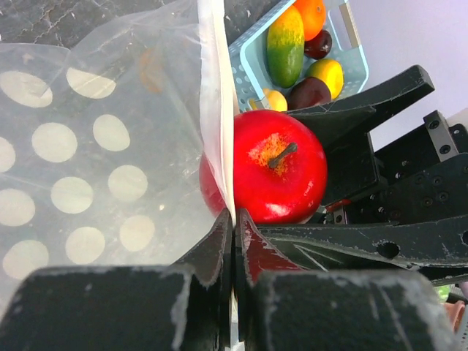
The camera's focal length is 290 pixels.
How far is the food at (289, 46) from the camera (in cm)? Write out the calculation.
Physical span ≈ 5.6 cm
Opposite edges: (267, 46), (303, 46)
Span in pixels = 303 − 267 = 36 px
Distance = focal length × physical span / span in pixels = 290 × 5.6 / 36 = 45.1 cm
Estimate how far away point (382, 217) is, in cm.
17.5
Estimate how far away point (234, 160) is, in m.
0.15
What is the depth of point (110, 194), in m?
0.31
